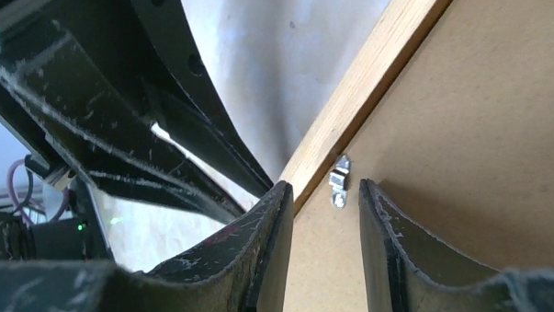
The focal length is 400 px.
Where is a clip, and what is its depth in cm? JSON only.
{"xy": [340, 181], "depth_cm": 15.9}
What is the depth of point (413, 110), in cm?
13.7
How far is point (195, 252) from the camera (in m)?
0.08
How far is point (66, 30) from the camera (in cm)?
12.1
